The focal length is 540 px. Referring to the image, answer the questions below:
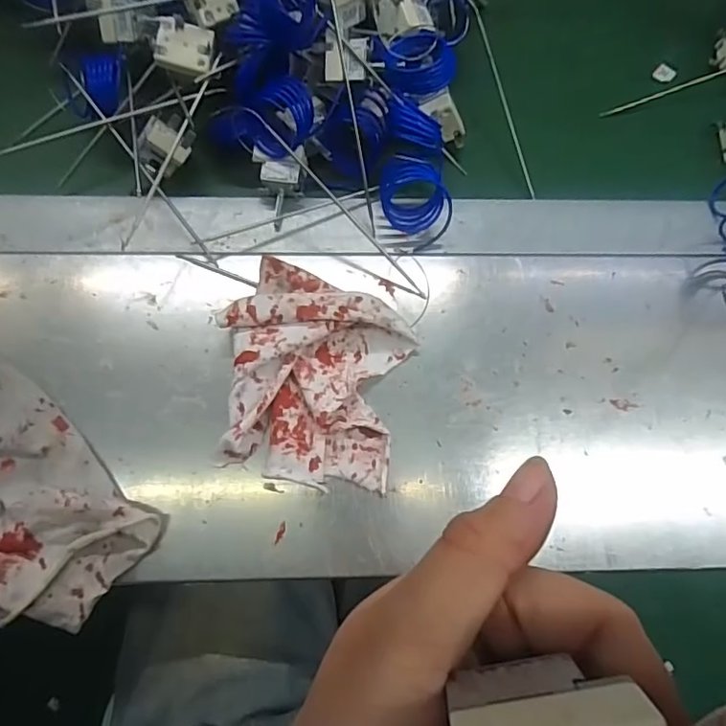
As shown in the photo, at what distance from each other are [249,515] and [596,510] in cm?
22.1

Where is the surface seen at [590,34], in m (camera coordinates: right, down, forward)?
(0.205, -0.296, 0.490)

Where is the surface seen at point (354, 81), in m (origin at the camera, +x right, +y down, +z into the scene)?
(-0.006, -0.202, 0.390)

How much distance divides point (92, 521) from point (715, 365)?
423 mm

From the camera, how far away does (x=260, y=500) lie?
0.341 metres

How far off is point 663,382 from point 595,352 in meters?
0.050

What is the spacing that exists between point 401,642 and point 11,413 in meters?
0.320

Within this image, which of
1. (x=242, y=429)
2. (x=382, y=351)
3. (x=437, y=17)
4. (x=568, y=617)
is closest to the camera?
(x=568, y=617)

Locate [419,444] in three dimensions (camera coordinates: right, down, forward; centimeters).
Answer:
(3.7, 5.4, 35.5)

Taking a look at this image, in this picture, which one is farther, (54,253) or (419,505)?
(54,253)

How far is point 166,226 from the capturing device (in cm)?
40.2

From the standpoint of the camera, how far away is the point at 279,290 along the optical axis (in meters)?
0.360

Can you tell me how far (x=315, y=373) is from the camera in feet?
1.159

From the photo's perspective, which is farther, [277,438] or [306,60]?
[306,60]

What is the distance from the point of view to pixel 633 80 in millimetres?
472

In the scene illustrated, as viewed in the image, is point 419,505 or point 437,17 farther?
point 437,17

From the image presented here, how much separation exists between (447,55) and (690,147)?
224 millimetres

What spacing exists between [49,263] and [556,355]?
14.24 inches

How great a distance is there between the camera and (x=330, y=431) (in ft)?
1.151

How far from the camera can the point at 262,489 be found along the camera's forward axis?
0.344m

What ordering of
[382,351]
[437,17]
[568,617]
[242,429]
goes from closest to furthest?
[568,617] → [242,429] → [382,351] → [437,17]

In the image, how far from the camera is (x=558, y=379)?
0.372 m

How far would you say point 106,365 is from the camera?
1.175 feet
